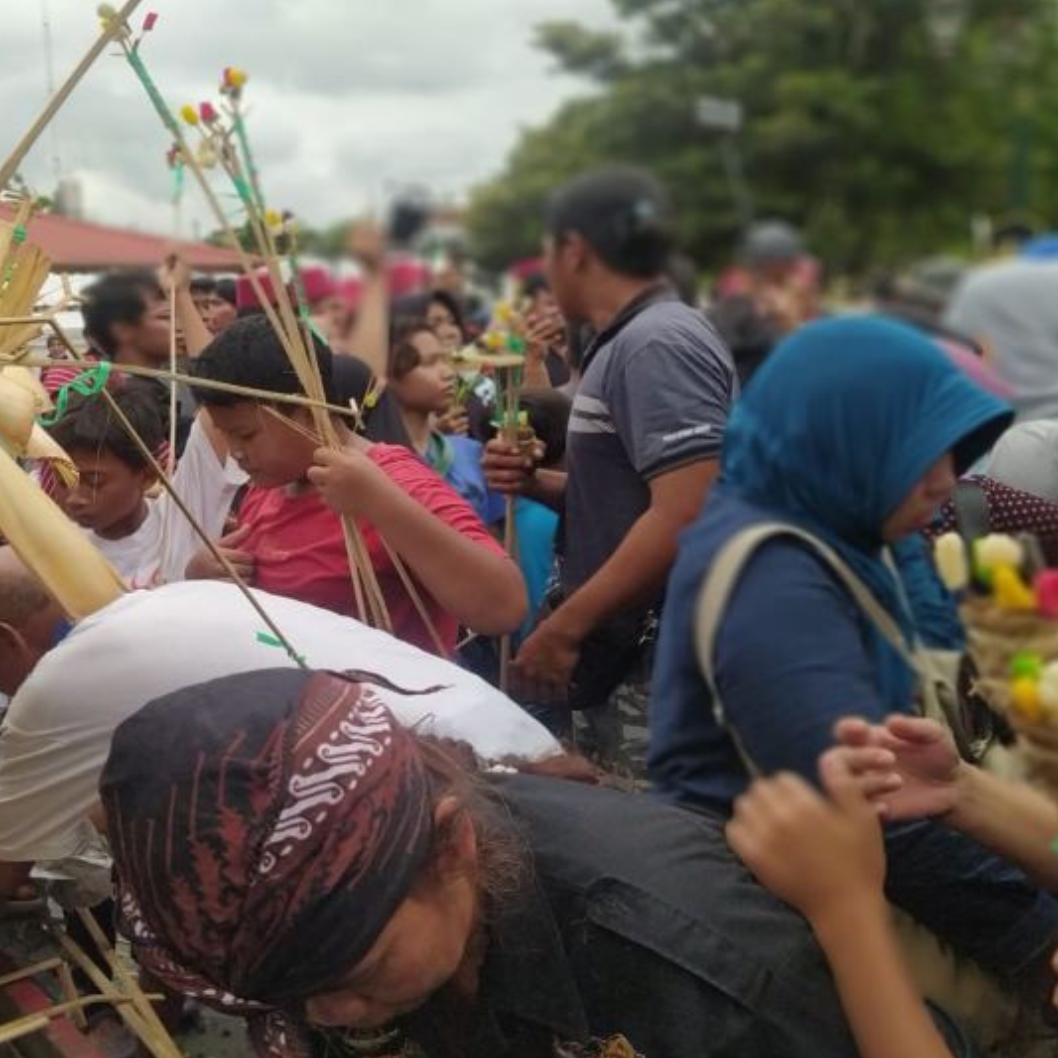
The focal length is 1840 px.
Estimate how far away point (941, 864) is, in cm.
204.8
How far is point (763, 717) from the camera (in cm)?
148.0
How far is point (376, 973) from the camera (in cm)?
201.0
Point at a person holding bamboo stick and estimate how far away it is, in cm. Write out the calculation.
Position in the image: (620, 455)
Edge pixels: (596, 759), (632, 169)
Size in the image = sqrt((632 - 596)^2 + (759 - 169)^2) = 591 px
True size ≈ 88.6 cm
Distance from the camera = focal length * true size / size in the image = 1840 * 88.6 / 591 = 275.8 cm
